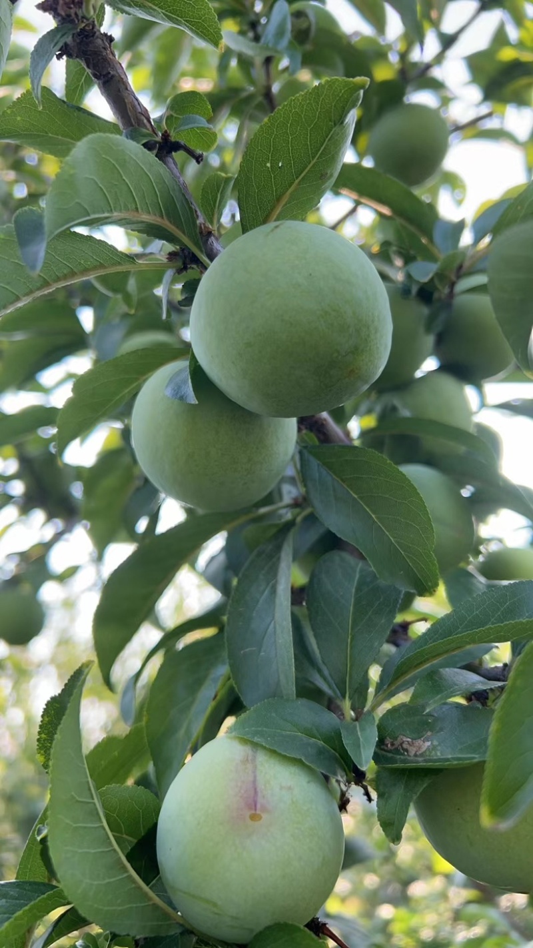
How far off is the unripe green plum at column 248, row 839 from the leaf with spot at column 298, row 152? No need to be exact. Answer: about 17 cm
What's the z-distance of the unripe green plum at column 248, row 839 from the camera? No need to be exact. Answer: about 27 cm
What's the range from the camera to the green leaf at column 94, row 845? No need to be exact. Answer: about 27 cm
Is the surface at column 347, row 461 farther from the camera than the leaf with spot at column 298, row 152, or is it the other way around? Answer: the surface at column 347, row 461
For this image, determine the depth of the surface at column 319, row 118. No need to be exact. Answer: about 29 cm
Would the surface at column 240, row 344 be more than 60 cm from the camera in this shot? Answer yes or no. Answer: no
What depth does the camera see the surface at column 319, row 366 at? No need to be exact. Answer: about 29 cm
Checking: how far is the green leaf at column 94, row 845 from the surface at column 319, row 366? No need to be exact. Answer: about 12 cm
